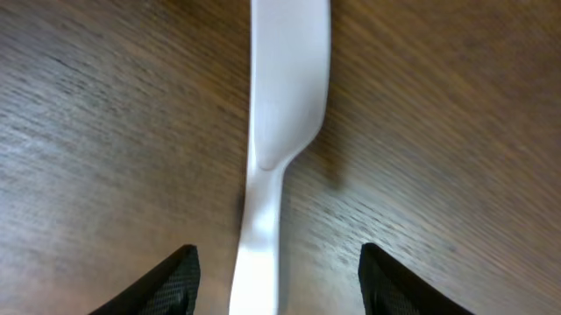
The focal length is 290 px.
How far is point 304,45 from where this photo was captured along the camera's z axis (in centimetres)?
7.9

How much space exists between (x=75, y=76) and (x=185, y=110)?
3.2 cm

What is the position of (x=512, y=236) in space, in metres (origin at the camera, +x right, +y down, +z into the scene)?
(0.101, 0.034, 0.123)

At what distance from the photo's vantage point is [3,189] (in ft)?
0.322

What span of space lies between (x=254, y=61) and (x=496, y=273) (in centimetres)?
14.8

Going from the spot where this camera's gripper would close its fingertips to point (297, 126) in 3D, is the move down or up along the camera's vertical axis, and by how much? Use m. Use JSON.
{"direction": "up", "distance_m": 0.044}

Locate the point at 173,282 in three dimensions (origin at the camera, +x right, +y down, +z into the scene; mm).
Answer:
(-28, 33, 74)

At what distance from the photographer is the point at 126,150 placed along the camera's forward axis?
0.094 metres

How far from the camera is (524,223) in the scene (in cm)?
12.0

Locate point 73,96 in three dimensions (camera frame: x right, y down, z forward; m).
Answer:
(-0.063, -0.019, 0.085)

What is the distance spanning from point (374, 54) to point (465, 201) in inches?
2.84

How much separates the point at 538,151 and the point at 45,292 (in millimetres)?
208

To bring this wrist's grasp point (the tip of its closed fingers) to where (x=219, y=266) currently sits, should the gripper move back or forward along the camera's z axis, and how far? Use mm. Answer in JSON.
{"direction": "forward", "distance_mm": 26}

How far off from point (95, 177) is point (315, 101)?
7.9 centimetres

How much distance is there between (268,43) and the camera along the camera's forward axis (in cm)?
7.9

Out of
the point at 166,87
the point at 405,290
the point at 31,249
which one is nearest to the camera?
the point at 405,290

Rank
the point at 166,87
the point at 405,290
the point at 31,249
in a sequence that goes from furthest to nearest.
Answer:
the point at 31,249
the point at 166,87
the point at 405,290

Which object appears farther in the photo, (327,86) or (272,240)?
(272,240)

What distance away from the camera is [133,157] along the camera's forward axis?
0.095 m

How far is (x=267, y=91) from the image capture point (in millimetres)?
85

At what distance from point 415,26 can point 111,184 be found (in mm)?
110

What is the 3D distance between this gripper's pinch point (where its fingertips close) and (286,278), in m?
0.038

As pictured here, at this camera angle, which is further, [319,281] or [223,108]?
[319,281]

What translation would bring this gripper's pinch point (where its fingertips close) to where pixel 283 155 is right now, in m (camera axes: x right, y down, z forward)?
(0.002, -0.035, 0.001)

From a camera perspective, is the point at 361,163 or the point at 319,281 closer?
the point at 361,163

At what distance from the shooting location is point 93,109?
0.286ft

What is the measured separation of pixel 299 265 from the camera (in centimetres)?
12.4
